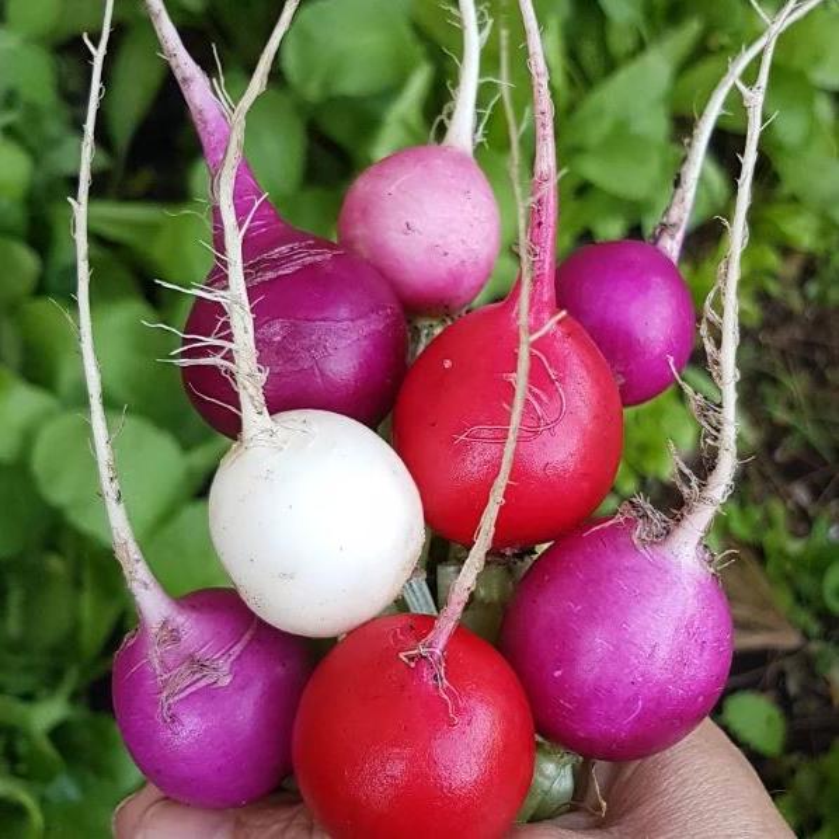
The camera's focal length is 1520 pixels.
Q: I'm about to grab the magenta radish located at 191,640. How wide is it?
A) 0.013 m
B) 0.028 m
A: B) 0.028 m
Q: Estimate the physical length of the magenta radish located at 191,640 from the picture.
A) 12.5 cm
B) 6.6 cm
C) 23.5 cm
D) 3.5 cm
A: A) 12.5 cm
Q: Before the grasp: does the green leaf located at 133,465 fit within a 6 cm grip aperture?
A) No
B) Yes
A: B) Yes
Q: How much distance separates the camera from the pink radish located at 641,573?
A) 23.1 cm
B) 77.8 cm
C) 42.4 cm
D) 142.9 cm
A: A) 23.1 cm
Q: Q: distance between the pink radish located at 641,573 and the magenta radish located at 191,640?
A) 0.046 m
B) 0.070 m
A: B) 0.070 m
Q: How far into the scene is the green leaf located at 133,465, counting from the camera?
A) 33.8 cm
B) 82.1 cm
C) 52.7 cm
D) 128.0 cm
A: A) 33.8 cm
